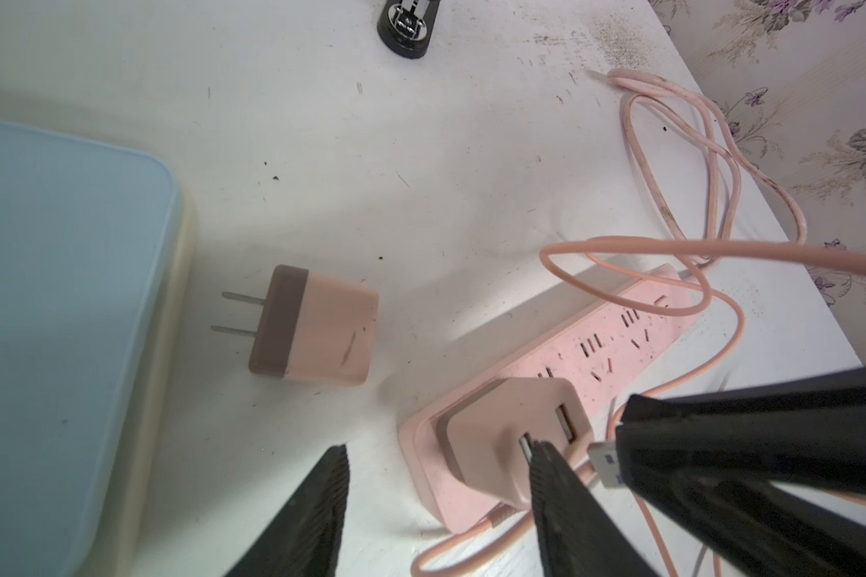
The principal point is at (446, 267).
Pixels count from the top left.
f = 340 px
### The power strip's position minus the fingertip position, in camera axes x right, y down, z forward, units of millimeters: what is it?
(67, -5, 90)

